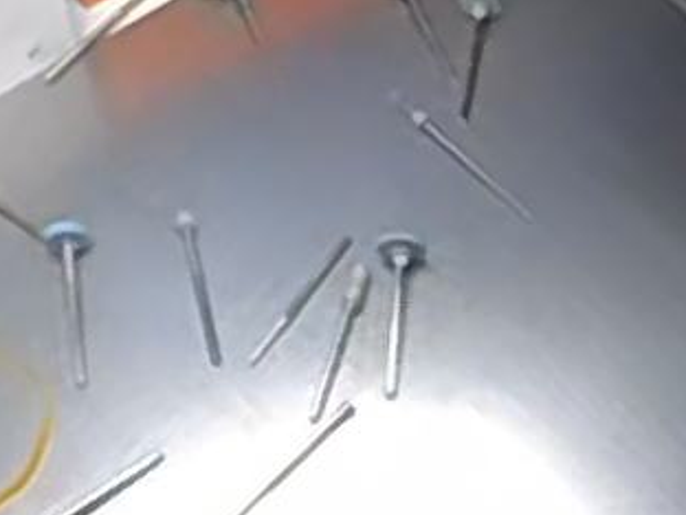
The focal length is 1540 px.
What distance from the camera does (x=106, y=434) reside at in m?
0.362

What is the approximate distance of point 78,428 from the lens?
1.192 ft

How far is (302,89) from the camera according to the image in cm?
41.6

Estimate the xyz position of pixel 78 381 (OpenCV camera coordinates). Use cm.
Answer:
(-6.4, 3.0, 37.1)

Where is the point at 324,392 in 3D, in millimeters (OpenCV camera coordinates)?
(-5, 32, 366)

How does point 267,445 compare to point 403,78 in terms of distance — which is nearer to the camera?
point 267,445

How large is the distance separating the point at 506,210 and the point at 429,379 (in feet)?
0.174

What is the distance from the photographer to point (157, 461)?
1.176ft

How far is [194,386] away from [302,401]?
0.027m

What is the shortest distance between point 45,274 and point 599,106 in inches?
5.91

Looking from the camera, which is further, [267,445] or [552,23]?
[552,23]

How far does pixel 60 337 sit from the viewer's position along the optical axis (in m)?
0.377

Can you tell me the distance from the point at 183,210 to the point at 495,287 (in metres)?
0.083

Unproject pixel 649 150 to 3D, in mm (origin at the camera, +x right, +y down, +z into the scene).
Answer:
(79, -27, 400)

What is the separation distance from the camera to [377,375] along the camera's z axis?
0.366 meters

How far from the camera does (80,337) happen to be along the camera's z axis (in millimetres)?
377

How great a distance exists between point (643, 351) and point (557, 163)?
2.31 inches

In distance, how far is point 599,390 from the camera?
1.175ft

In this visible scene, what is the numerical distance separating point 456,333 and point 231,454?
0.201 ft

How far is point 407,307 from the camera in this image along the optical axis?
375 millimetres
